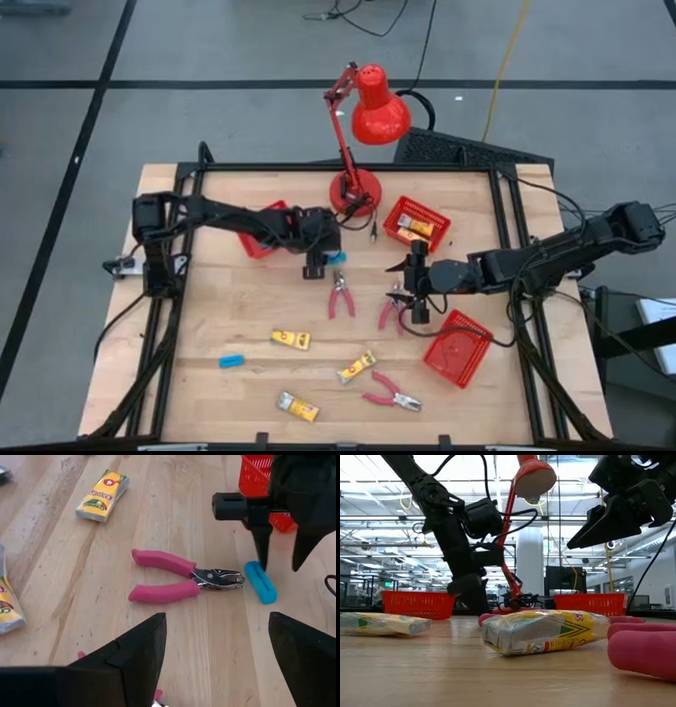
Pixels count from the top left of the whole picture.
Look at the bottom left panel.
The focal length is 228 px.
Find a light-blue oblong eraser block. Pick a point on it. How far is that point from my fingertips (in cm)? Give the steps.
Where the fingertips would meet: pixel (217, 621), depth: about 10.9 cm
Light-blue oblong eraser block: pixel (260, 581), depth: about 28.0 cm
Forward = object depth - fingertip depth = 28.0 - 10.9 = 17.1 cm
Right of the fingertips: about 6.9 cm
Down from the fingertips: about -2.1 cm
Straight-line distance = sqrt(forward^2 + right^2 + down^2) = sqrt(17.1^2 + 6.9^2 + (-2.1)^2) = 18.6 cm
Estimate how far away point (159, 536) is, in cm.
29.9
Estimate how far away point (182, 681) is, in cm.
20.4
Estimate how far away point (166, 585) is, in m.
0.258
